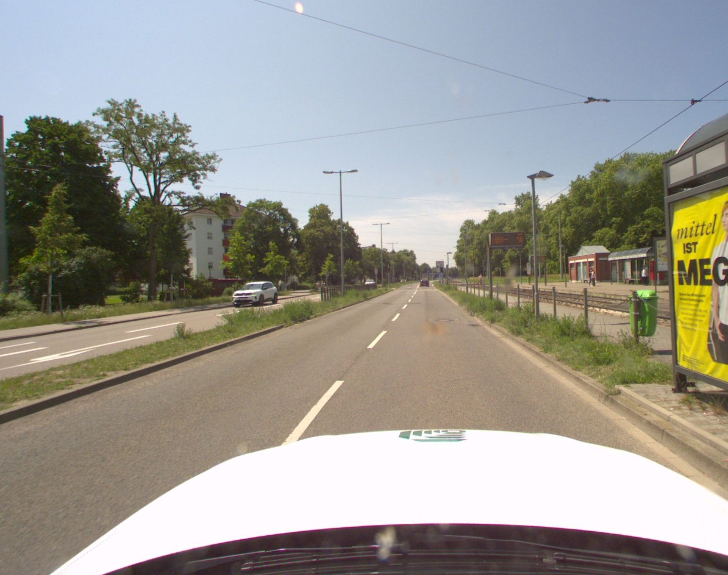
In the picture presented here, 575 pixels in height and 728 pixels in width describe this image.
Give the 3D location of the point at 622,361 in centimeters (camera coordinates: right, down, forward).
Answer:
(374, 106, 546)

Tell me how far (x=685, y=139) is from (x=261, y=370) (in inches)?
269

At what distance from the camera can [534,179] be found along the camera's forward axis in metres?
10.4

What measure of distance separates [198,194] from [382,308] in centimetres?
2442

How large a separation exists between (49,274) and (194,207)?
15.1 metres

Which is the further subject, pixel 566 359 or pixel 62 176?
pixel 62 176

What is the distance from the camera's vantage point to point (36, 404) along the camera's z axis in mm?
5649

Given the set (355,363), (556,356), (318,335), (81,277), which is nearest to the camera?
(556,356)

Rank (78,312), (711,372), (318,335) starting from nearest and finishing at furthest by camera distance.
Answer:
(711,372) < (318,335) < (78,312)

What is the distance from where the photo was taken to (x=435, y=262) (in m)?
75.7

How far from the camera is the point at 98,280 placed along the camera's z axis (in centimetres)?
2887

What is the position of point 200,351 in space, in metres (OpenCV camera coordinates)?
(-3.31, 1.31, 9.30)

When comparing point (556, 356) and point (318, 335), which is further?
point (318, 335)

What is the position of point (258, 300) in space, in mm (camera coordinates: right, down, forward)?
(-6835, 823, 29386)

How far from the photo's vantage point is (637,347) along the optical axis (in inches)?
235

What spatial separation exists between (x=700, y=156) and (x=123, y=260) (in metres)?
45.1

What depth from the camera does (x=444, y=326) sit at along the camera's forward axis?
13.4 meters

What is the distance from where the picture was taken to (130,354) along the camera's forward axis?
363 inches

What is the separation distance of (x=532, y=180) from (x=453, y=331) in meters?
4.78

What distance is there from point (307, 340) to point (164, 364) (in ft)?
11.7

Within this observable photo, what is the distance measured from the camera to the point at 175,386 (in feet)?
22.1

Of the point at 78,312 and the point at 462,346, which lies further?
the point at 78,312

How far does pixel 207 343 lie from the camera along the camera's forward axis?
34.1ft
